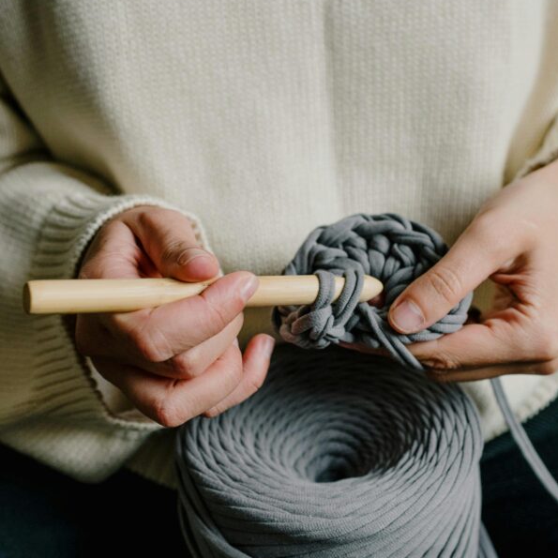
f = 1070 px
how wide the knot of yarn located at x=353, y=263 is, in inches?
Probably around 2.9 inches.
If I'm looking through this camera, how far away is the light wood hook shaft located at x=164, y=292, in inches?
Approximately 16.9 inches.
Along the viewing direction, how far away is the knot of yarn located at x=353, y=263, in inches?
I'd estimate 19.1 inches.
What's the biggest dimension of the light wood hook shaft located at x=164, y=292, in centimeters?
Approximately 13.9 centimeters.
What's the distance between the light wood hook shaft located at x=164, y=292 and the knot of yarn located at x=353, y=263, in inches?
About 3.8 inches apart.
